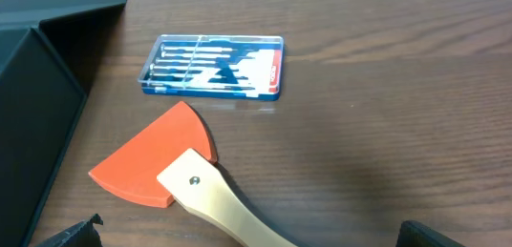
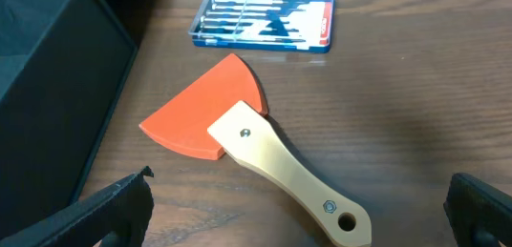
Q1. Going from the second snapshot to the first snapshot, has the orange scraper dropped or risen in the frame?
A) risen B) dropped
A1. B) dropped

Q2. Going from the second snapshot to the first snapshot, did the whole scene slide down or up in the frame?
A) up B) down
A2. B) down

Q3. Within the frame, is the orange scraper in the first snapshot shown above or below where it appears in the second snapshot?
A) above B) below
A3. B) below

